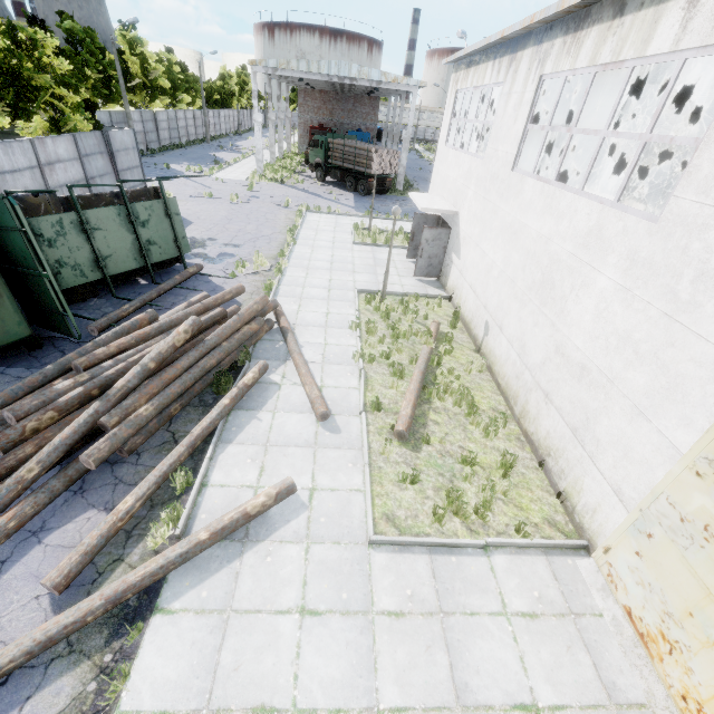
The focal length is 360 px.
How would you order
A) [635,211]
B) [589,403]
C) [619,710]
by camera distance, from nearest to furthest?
[619,710]
[635,211]
[589,403]

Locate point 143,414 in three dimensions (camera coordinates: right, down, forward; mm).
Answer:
(-4131, 1111, 6902)

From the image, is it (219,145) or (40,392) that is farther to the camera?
(219,145)

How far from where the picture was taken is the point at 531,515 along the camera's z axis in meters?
6.64

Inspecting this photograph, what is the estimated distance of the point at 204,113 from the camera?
48.3m

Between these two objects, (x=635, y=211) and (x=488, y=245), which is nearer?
(x=635, y=211)

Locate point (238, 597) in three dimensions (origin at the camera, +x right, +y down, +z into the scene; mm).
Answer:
(-1695, 3430, 5094)

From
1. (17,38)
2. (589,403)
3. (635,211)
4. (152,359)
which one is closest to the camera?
(635,211)

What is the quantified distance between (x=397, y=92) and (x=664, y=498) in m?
41.2

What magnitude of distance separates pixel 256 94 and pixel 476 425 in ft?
109

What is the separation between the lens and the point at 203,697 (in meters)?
4.21

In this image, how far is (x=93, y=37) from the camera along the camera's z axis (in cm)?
3244

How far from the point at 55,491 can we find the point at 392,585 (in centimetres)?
564

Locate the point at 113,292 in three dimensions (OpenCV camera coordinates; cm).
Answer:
(-800, -211, 1172)

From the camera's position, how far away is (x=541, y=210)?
27.0 feet

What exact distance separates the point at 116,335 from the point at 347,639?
797 cm

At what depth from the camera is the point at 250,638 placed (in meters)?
4.72

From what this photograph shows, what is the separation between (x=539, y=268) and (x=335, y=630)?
8004 mm

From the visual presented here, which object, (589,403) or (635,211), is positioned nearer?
(635,211)

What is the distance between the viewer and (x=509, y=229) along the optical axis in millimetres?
9711

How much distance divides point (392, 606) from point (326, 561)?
1.15 meters

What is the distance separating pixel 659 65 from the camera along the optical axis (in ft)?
48.4

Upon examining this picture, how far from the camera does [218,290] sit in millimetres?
12977
